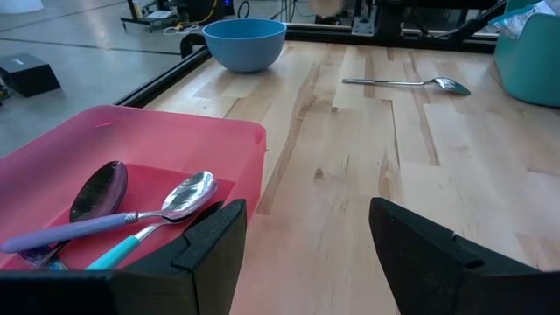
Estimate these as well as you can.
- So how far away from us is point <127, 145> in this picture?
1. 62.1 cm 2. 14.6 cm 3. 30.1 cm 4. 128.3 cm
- 3. 30.1 cm
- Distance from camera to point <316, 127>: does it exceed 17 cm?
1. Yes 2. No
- 1. Yes
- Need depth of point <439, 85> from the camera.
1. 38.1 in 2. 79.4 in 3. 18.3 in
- 3. 18.3 in
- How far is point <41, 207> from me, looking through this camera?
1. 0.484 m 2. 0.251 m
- 2. 0.251 m
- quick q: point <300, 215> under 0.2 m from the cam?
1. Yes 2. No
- 2. No
